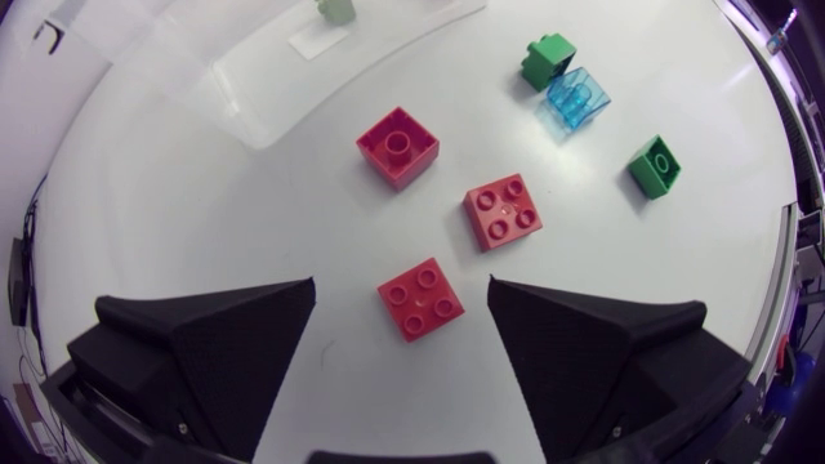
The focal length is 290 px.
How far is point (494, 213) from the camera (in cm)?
14.0
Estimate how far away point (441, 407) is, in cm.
13.6
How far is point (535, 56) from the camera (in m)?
0.154
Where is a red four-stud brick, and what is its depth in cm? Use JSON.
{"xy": [422, 299], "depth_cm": 13.3}
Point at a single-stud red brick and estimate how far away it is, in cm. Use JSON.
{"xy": [396, 146], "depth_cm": 15.7}
